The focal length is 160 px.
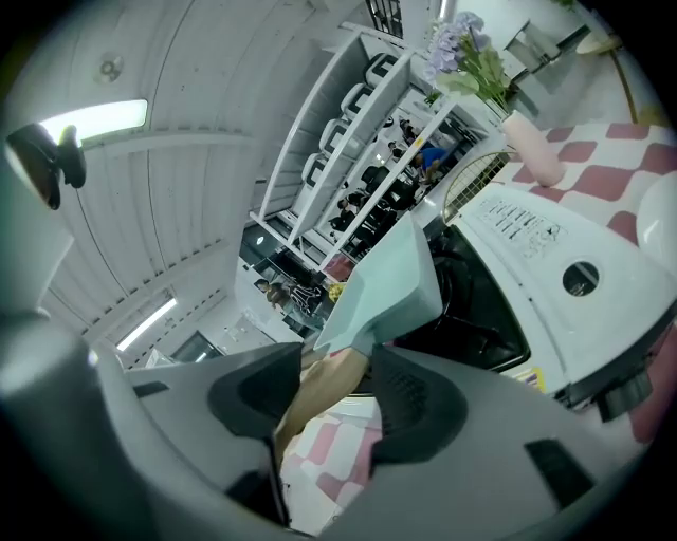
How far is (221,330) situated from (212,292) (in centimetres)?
97.0

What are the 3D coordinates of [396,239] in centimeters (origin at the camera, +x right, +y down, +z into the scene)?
(10.1, -4.8, 26.0)

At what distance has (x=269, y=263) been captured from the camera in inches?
220.89

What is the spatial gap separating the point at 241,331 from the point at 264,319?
0.69 m

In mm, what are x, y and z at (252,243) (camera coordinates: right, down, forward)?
(-3228, -927, 5674)

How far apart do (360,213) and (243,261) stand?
4777 millimetres

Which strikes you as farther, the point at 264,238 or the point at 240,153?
the point at 264,238

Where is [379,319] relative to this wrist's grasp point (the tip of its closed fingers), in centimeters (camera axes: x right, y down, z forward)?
(3.8, -1.4, 0.7)

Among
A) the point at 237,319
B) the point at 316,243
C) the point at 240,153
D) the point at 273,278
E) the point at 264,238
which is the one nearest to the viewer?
the point at 240,153

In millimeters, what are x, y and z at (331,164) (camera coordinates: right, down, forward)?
(-38, -769, 1067)

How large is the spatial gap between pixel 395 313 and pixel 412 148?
1.17 meters

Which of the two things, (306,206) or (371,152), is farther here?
(371,152)

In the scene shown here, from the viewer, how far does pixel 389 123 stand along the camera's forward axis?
3.989ft

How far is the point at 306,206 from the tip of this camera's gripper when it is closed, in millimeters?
1380

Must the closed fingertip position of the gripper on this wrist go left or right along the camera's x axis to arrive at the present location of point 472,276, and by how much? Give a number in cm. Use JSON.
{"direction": "right", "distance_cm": 14.0}

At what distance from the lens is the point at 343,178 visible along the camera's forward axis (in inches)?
62.30

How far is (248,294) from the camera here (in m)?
4.18

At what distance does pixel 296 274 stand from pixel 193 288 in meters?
3.57

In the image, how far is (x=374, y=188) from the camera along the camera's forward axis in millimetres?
2196

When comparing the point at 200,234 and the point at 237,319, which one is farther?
the point at 237,319

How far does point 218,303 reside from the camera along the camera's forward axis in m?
3.60

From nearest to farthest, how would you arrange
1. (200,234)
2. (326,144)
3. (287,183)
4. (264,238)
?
(326,144) < (287,183) < (200,234) < (264,238)

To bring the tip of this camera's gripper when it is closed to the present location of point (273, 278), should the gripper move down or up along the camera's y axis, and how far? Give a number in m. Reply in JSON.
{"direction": "down", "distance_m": 0.317}

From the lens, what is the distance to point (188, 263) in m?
2.08

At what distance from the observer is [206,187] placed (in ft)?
5.42

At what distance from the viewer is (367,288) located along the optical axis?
0.28 meters

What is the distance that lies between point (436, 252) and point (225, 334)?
4.30 m
